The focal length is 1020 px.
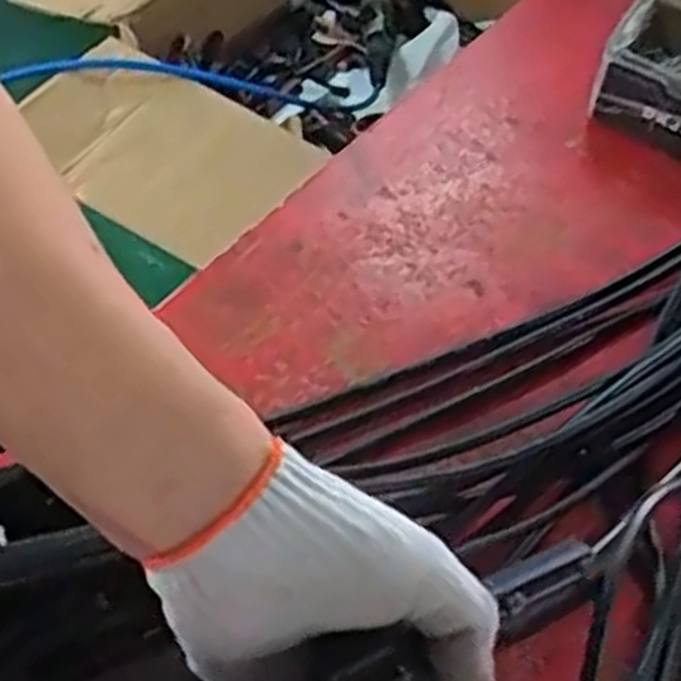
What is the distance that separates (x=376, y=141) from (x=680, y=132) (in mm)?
257

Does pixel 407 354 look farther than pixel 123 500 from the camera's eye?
Yes

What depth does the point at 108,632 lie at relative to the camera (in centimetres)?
51.2

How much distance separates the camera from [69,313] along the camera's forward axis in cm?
35.2

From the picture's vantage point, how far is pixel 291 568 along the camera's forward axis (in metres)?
0.366

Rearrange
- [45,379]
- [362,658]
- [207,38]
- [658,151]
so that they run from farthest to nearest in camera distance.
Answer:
[207,38]
[658,151]
[362,658]
[45,379]

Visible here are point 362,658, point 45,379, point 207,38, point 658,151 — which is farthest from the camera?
point 207,38

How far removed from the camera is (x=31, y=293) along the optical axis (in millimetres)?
347

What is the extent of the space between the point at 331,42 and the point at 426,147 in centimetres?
49.7

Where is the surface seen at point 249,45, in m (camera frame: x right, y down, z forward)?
(-0.114, -0.370, 1.269)

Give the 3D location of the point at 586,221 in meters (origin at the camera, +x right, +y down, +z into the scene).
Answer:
(0.198, -0.096, 0.811)

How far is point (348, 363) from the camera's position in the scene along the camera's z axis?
70.4 centimetres

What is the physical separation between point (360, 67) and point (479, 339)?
0.638 meters

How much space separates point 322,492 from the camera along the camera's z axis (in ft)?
1.254

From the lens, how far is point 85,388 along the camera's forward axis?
353 mm

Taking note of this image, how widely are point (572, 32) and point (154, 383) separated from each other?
30.00 inches

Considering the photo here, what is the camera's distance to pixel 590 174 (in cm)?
85.4

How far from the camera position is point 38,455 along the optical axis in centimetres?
36.4

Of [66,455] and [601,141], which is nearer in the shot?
[66,455]

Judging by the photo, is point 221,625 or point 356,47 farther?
point 356,47

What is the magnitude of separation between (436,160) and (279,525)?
20.92 inches

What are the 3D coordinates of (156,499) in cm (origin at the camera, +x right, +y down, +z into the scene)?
(-6.5, 5.6, 36.1)

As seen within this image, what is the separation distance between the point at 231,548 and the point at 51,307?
0.106m
